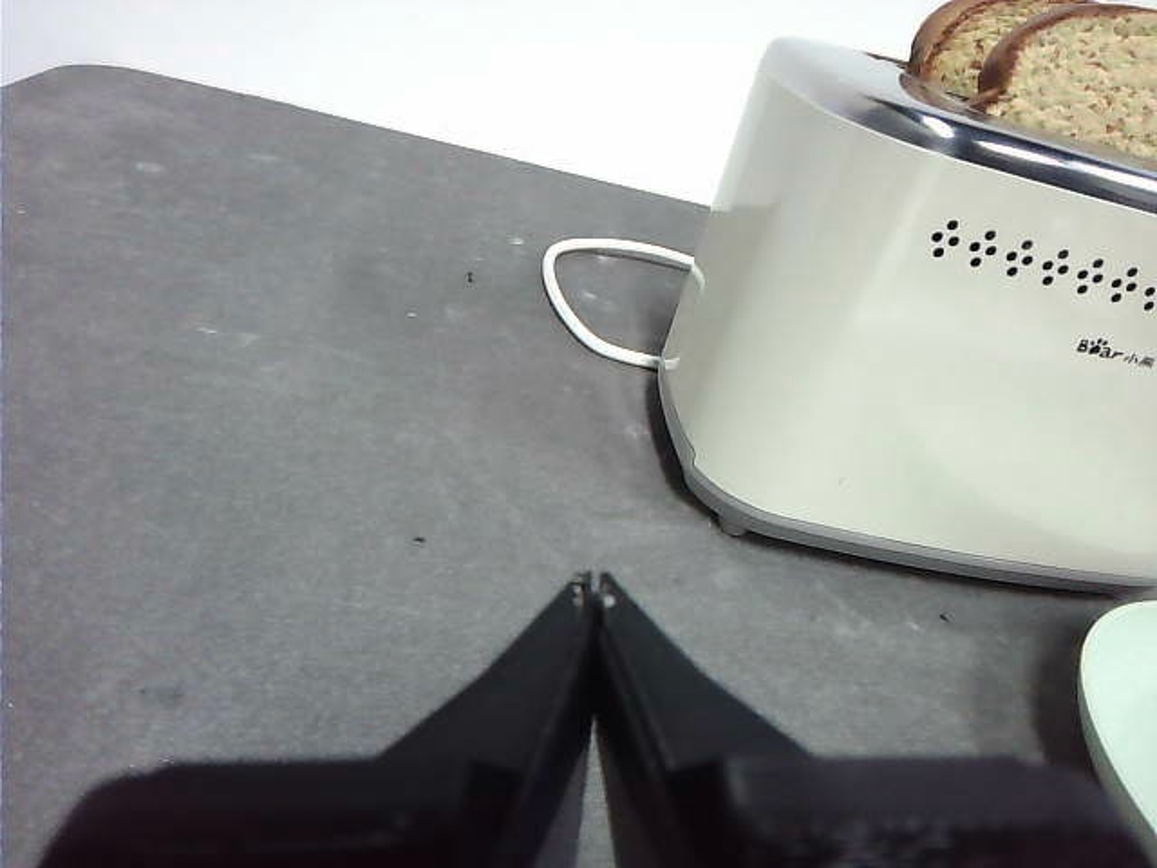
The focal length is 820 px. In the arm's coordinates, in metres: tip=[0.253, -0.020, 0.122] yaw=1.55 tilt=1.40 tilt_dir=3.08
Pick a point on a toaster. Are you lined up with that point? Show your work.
Toaster: pixel (910, 360)
Spot straight below the gripper: below the image
Error right in the image: about 0.119 m
Error up in the image: about 0.166 m
Image right, in the arm's axes = (cos(yaw), sin(yaw)) = (cos(1.55), sin(1.55)) = (0.021, 1.000)
Image up, in the arm's axes = (-sin(yaw), cos(yaw)) = (-1.000, 0.021)
Move = error right * image right + error up * image up = 0.119 * (0.021, 1.000) + 0.166 * (-1.000, 0.021) = (-0.164, 0.122) m
New position = tip + move = (0.253, -0.020) + (-0.164, 0.122) = (0.089, 0.102) m
Distance to move = sqrt((-0.164)^2 + 0.122^2) = 0.204 m
Lined up (within 0.02 m)? 0.204 >= 0.02, so no
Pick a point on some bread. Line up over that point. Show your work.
Bread: pixel (953, 44)
Spot straight below the gripper: below the image
Error right in the image: about 0.128 m
Error up in the image: about 0.268 m
Image right, in the arm's axes = (cos(yaw), sin(yaw)) = (cos(1.55), sin(1.55)) = (0.021, 1.000)
Image up, in the arm's axes = (-sin(yaw), cos(yaw)) = (-1.000, 0.021)
Move = error right * image right + error up * image up = 0.128 * (0.021, 1.000) + 0.268 * (-1.000, 0.021) = (-0.265, 0.134) m
New position = tip + move = (0.253, -0.020) + (-0.265, 0.134) = (-0.012, 0.114) m
Distance to move = sqrt((-0.265)^2 + 0.134^2) = 0.297 m
Lined up before moving (within 0.02 m)? 0.297 >= 0.02, so no
